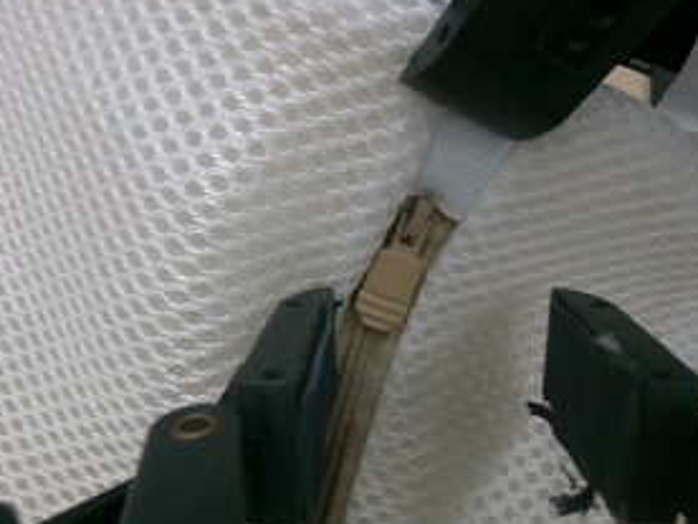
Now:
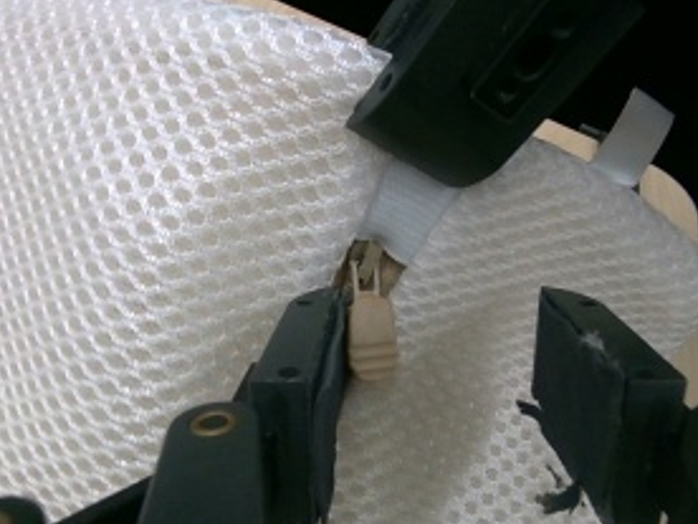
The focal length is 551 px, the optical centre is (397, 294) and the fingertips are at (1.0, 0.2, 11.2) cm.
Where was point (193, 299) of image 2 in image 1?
[244, 261]
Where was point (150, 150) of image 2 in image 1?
[196, 107]
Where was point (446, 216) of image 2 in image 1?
[502, 170]
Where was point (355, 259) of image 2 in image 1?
[405, 213]
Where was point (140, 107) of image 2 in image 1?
[183, 61]
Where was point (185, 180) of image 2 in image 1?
[234, 138]
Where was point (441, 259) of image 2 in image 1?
[495, 215]
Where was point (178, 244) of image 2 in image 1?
[227, 205]
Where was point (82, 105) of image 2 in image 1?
[120, 57]
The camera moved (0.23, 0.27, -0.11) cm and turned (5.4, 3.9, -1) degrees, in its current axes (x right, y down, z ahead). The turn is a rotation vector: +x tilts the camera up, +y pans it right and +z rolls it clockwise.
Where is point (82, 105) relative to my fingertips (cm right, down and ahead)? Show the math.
Match in image 1: (120, 57)
Lens distortion: small
Corrected for the turn = (120, 57) rotated by (-5.4, -3.9, 1) degrees = (86, 104)
Parallax in x = 86 − 82 = 4 px, too small to triangulate
Depth ≈ 12.7 cm
Right of the camera = (x − centre x) × depth ÷ focal length = (82 − 397) × 12.7 ÷ 551 = -7.3 cm
Down from the camera = (y − centre y) × depth ÷ focal length = (105 − 294) × 12.7 ÷ 551 = -4.4 cm
From the fingertips = (right, down, depth) − fingertips = (-7.3, -4.4, 12.7) − (1.0, 0.2, 11.2) = (-8.3, -4.6, 1.5) cm
Between the fingers? no
